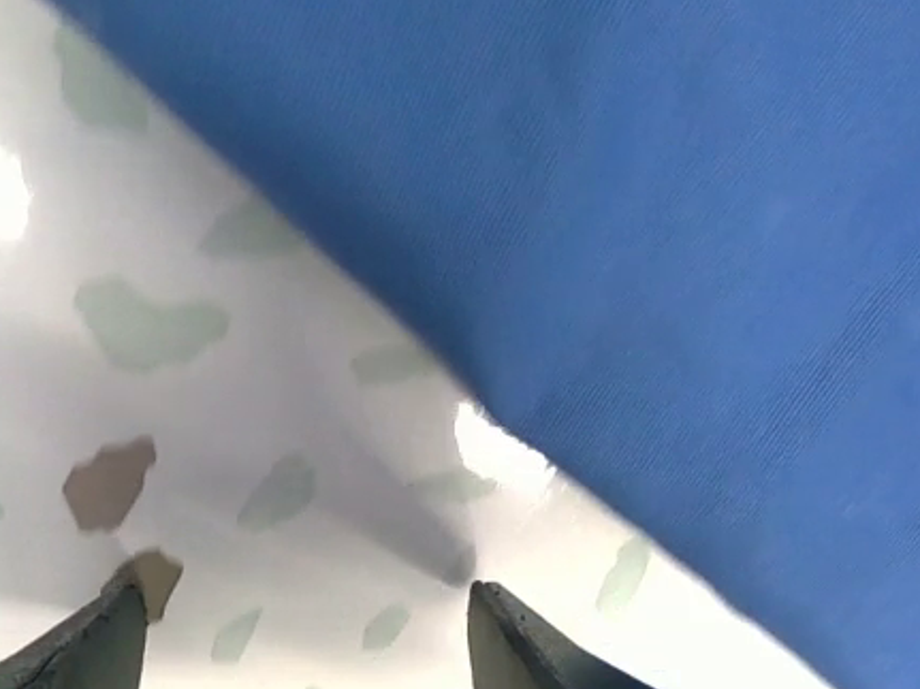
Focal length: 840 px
* **the blue cloth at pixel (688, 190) ahead of fingertips along the gripper's axis (centimetres):** 2.9
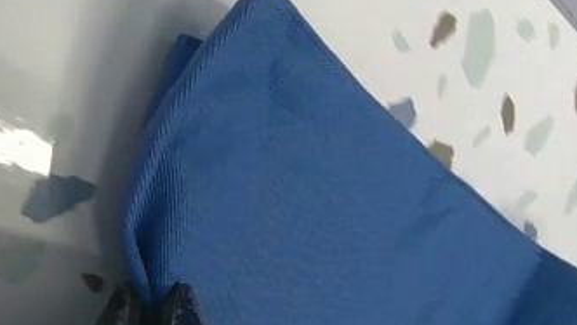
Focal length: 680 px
* **the blue cloth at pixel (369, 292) ahead of fingertips along the gripper's axis (centimetres):** 2.9
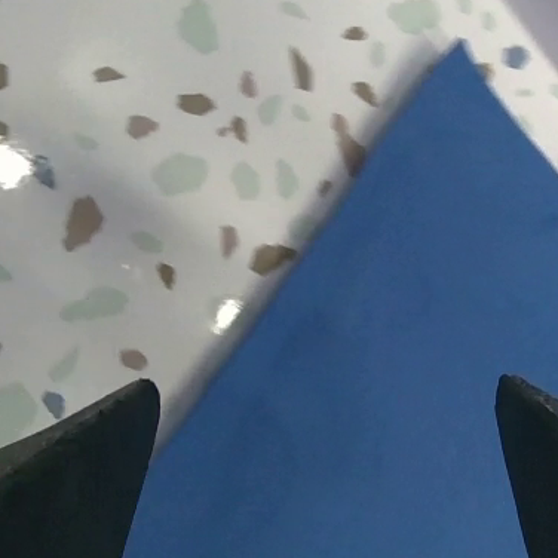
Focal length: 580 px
* **the blue cloth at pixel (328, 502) ahead of fingertips along the gripper's axis (centimetres):** 2.6
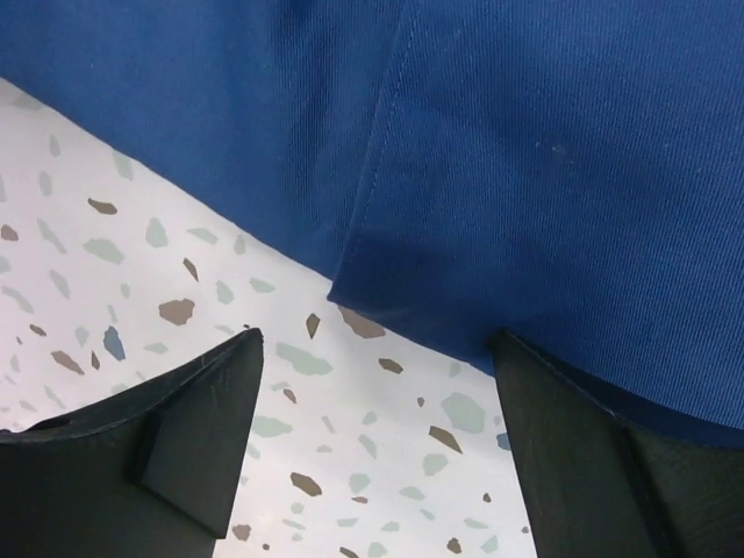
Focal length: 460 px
* **the blue cloth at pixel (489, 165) ahead of fingertips along the gripper's axis (centimetres):** 2.9
